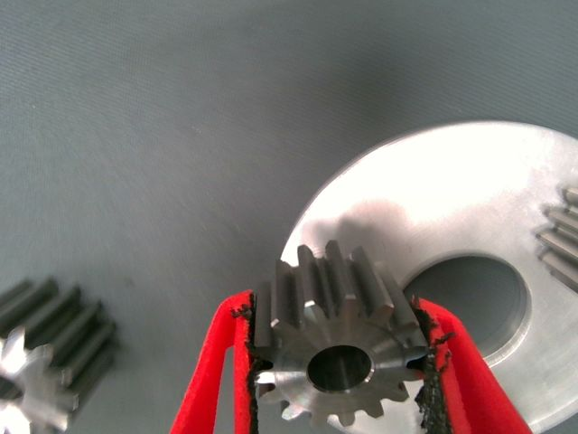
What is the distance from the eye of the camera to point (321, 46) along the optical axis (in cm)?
10.8

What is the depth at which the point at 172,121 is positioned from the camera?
0.116 metres

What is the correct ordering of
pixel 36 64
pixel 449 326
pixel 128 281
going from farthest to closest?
1. pixel 128 281
2. pixel 36 64
3. pixel 449 326

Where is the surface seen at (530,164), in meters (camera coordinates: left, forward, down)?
(-0.076, 0.112, -0.019)

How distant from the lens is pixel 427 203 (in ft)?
0.383

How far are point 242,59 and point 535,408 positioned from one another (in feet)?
0.567

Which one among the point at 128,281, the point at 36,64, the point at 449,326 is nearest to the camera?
the point at 449,326

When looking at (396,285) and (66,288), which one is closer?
(396,285)

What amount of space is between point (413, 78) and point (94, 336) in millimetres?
146

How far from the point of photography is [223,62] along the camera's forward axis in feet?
0.361

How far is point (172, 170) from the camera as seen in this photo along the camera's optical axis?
121mm

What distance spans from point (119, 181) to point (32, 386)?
0.073 metres

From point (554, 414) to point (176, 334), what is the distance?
0.510 feet

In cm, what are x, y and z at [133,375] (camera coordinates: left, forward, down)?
(7.0, 15.1, 6.6)

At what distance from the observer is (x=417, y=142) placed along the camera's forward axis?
0.113 meters

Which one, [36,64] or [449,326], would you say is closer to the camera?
[449,326]

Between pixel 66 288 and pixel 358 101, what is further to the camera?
pixel 66 288

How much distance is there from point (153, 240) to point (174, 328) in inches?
1.52

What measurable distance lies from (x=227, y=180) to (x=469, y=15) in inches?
3.59

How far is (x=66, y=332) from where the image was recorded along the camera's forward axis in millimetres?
122

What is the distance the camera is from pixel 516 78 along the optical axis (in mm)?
110

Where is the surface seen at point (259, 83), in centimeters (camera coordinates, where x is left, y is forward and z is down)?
(1.1, 11.2, -4.4)

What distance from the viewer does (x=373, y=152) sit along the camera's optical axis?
0.116 metres
